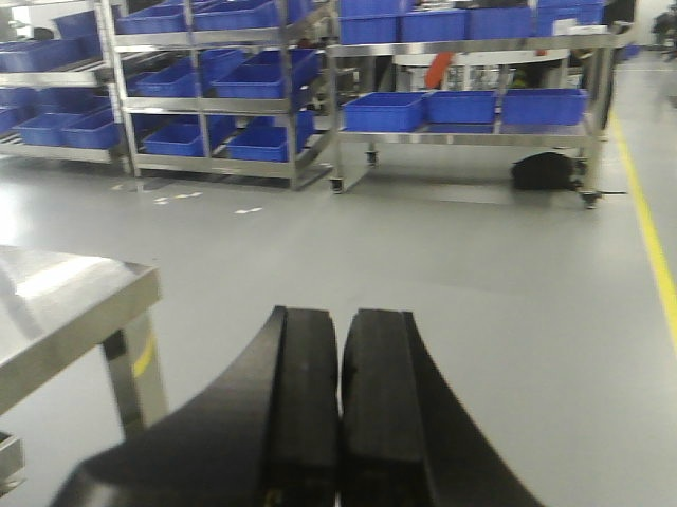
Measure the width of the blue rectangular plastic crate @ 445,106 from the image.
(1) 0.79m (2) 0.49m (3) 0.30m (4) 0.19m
4
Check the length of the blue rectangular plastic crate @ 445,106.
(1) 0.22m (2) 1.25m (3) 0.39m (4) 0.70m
3
